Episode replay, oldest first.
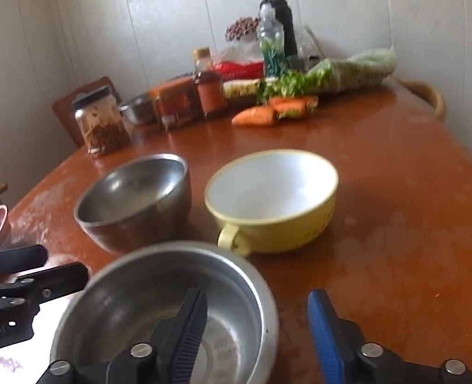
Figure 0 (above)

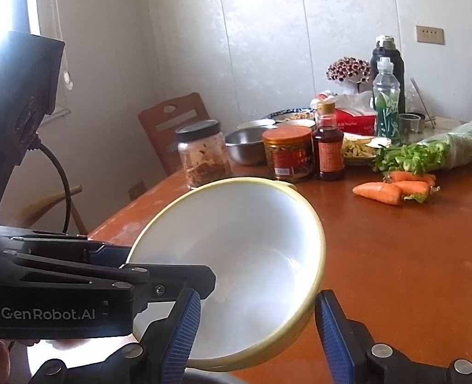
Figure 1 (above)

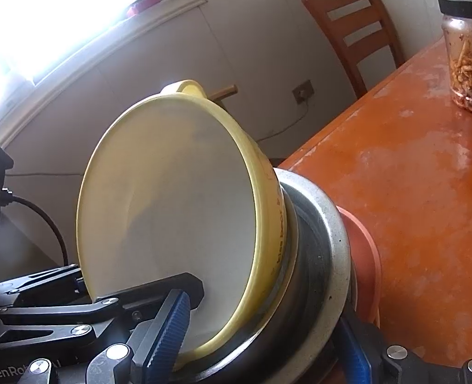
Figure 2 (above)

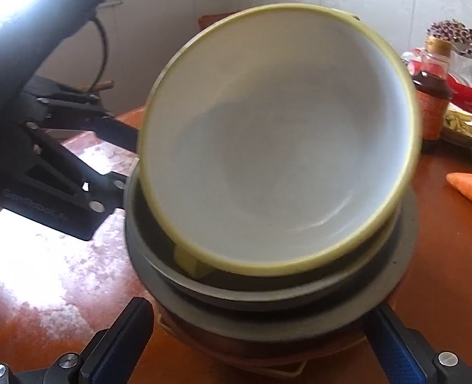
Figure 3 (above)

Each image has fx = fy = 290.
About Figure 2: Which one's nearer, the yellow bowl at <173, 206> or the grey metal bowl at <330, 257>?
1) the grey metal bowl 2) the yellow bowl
1
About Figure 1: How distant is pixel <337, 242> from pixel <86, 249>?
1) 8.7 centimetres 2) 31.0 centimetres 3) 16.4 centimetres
2
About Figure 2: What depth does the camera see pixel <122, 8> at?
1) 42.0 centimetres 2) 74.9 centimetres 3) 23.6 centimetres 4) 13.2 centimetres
2
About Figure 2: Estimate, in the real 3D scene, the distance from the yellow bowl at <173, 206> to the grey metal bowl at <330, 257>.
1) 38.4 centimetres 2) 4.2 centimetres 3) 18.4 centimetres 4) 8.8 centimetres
4
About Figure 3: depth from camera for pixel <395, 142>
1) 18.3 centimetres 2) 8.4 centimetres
2
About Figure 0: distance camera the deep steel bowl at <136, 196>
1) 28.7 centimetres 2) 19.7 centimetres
1
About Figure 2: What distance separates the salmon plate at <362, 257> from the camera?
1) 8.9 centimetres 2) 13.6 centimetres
2
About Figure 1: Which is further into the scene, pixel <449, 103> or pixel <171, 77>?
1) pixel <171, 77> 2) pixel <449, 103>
1
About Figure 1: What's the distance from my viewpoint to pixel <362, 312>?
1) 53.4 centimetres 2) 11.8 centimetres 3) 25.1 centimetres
3
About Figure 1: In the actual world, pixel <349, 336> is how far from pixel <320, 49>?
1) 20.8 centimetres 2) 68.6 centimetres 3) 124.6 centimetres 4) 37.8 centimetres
3
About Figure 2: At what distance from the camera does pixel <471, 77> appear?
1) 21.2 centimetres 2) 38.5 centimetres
1
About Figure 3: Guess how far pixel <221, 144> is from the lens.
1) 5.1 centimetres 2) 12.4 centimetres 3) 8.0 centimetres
2
